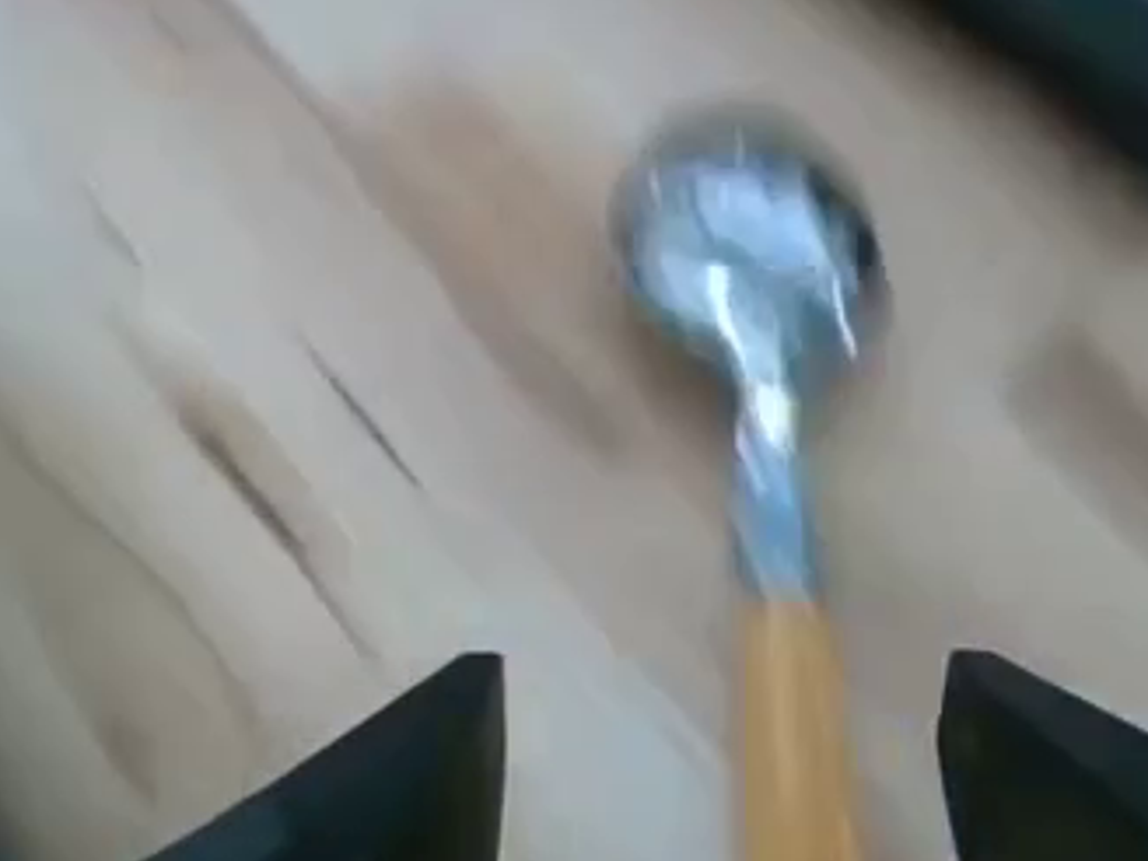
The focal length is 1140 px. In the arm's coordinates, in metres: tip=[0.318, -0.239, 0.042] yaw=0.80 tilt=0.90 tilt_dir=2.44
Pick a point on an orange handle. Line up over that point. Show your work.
Orange handle: pixel (799, 820)
Where the gripper would land: (724, 852)
Error right in the image ≈ 0.010 m
Error up in the image ≈ 0.003 m
Image right, in the arm's axes = (cos(yaw), sin(yaw)) = (cos(0.80), sin(0.80)) = (0.697, 0.717)
Image up, in the arm's axes = (-sin(yaw), cos(yaw)) = (-0.717, 0.697)
Move = error right · image right + error up · image up = 0.010 · (0.697, 0.717) + 0.003 · (-0.717, 0.697) = (0.005, 0.009) m
Goal = tip + move = (0.318, -0.239) + (0.005, 0.009) = (0.323, -0.230) m
Length of the move = √(0.005² + 0.009²) = 0.010 m
Lined up before moving (within 0.02 m)? 0.010 < 0.02, so yes
